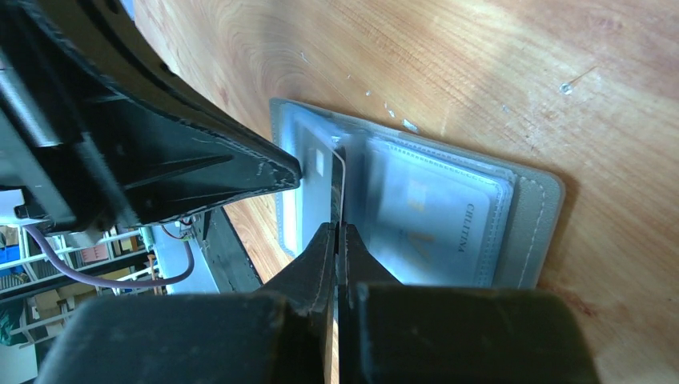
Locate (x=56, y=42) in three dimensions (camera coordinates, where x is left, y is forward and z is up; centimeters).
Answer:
(9.6, 11.7, 5.1)

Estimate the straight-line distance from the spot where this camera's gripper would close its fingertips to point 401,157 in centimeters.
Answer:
4.8

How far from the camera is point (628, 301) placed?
0.285ft

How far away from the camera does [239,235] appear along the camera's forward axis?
0.322 meters

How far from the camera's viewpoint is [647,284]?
83 mm

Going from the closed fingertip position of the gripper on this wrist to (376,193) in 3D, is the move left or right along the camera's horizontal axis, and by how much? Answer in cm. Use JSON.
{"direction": "right", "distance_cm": 2.3}

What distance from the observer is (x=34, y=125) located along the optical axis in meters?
0.122

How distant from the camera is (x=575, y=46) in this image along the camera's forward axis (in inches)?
3.32

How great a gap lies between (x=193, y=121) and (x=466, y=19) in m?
0.112

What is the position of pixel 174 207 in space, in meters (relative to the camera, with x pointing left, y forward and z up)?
(0.079, 0.168, -0.009)

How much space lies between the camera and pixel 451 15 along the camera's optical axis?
0.109 metres

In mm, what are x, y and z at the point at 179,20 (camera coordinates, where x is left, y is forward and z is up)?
(153, 334, 167)

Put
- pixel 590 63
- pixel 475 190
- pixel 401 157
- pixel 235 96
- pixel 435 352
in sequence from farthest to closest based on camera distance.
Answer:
pixel 235 96
pixel 401 157
pixel 475 190
pixel 590 63
pixel 435 352

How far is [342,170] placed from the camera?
0.141 meters

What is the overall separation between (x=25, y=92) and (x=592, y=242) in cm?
18.3

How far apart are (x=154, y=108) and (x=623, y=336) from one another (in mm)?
171

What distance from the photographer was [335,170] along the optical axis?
0.147 m

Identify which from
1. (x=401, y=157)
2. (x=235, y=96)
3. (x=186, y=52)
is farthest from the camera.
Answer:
(x=186, y=52)

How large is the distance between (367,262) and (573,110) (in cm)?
6.7

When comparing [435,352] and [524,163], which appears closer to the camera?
[435,352]

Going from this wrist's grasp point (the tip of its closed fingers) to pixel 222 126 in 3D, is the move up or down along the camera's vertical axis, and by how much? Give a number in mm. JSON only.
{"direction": "up", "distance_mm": 48}

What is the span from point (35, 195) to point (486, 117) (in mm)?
172

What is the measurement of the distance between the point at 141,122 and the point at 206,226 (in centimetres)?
25.7

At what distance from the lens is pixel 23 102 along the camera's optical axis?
11.7cm

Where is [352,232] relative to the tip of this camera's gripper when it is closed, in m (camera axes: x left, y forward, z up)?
(-0.012, -0.023, 0.003)

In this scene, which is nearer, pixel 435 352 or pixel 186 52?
pixel 435 352

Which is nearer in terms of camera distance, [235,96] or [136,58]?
[136,58]
